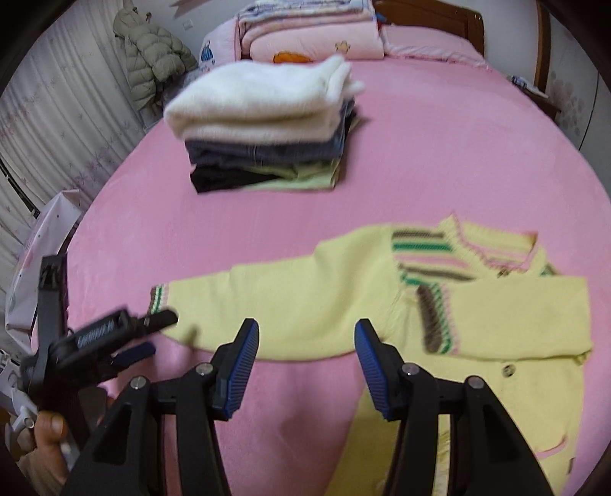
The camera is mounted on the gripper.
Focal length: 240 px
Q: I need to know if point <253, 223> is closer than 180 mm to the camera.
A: Nope
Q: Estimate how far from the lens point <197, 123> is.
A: Approx. 276 mm
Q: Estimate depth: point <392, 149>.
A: Approx. 346 mm
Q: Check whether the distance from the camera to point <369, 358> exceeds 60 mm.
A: Yep
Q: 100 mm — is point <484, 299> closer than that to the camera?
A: Nope
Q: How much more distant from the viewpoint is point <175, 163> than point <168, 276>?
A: Approx. 194 mm
